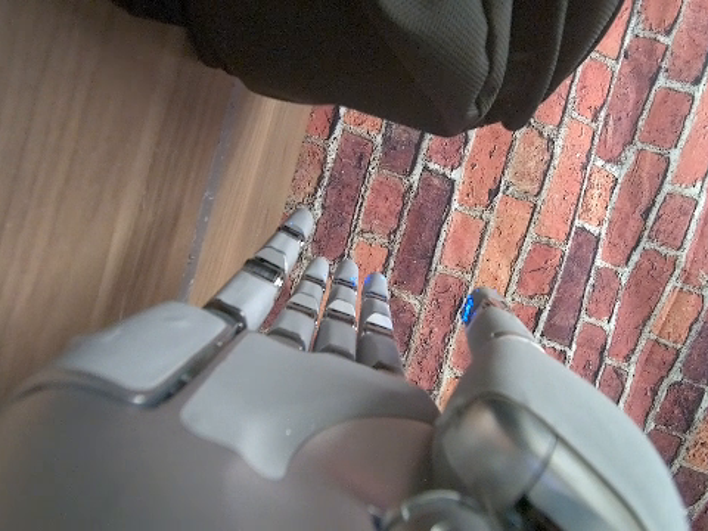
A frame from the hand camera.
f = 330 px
Q: Where along the depth axis is pixel x=446, y=179, counting from the camera? In cm, please.
A: 52.4
Q: Of pixel x=559, y=146 and pixel x=162, y=103, which has the smaller depth?
A: pixel x=162, y=103
Q: What's the z-distance of pixel x=353, y=114 from the camera? In cm, please.
A: 51.1
Q: Which one's further back, pixel x=574, y=248 or pixel x=108, y=127?
A: pixel x=574, y=248
Q: What depth does the camera see pixel x=578, y=170 at? In cm, please.
A: 52.8
Q: I'm wondering how far pixel x=578, y=170 is from pixel x=574, y=248. In cm, please.
A: 11.9
Q: distance pixel x=353, y=114 and pixel x=559, y=146
In cm, please.
A: 33.5
